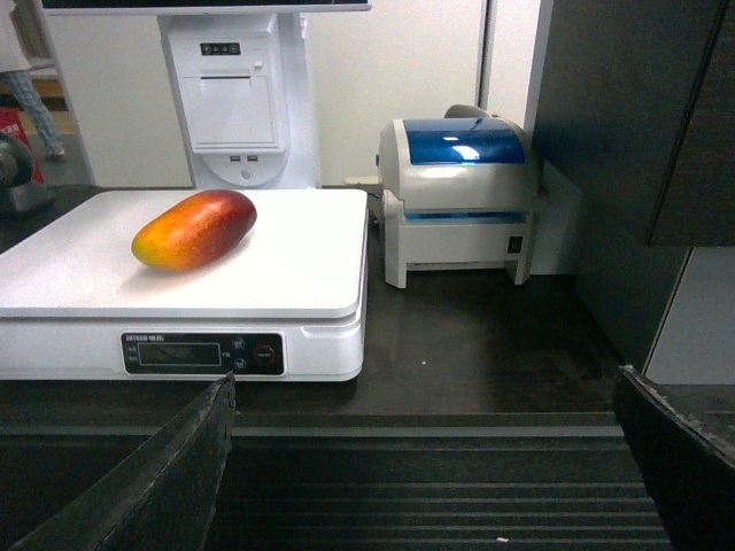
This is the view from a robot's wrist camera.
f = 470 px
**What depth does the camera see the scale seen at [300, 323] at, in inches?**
14.6

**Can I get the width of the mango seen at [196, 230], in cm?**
5.9

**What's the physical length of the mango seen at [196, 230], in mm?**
111

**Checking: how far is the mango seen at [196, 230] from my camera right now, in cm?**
39.2

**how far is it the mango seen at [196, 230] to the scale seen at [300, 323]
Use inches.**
4.8

